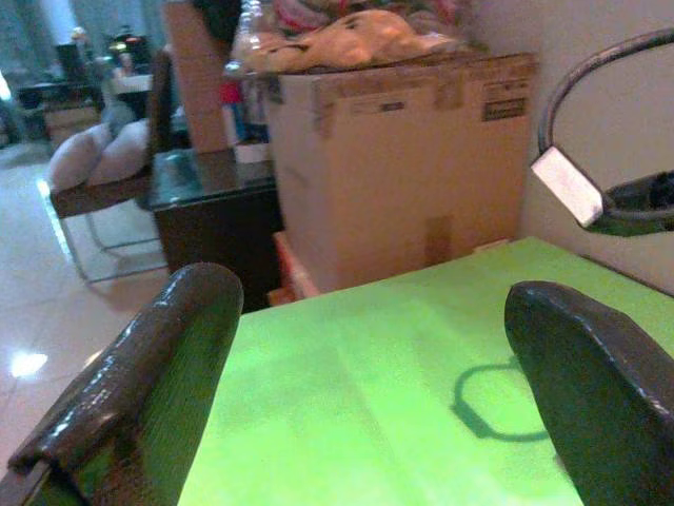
Say which is nearer to the lens: the point at column 411, row 387 or the point at column 522, row 455. the point at column 522, row 455
Is the point at column 385, row 417 in excess of 6.2in from the lens? Return a boolean. true
i need the depth for the point at column 401, row 390
A rough figure will do. 14in
Which has the larger depth value, the point at column 391, row 23 or the point at column 555, row 288? the point at column 391, row 23
How far does the point at column 176, row 52 lie from the point of view of this shot? A rough figure will do. 41in
In the actual world, the point at column 411, row 387 is how far from the point at column 176, row 52? A rough figure will do. 41in
Find the real distance, not the image one, between the point at column 391, row 23 and the point at column 401, row 390. A rough figure will do. 18in
Can you estimate how far the point at column 522, row 455 is from the point at column 385, row 417? A rough figure will do. 4in
